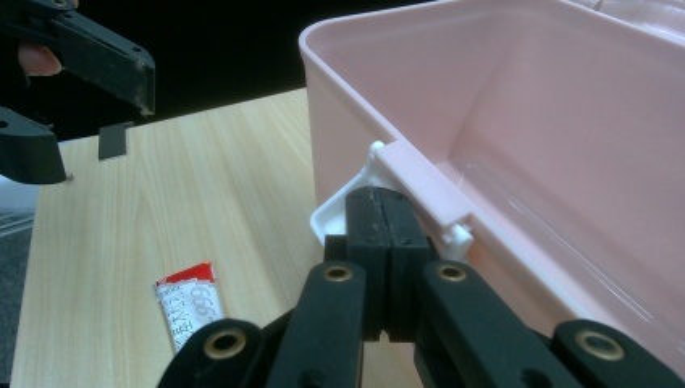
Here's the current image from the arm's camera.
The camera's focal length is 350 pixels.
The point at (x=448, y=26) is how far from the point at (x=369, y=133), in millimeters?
My estimate is 140 millimeters.

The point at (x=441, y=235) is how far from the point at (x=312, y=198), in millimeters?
My estimate is 187 millimeters.

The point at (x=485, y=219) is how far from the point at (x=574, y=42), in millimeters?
My estimate is 184 millimeters.

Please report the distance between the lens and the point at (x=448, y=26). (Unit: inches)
8.1 inches or so.

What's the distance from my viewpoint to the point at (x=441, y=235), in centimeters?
Approximately 7.7 centimeters.

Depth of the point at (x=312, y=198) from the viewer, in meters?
About 0.258 meters.

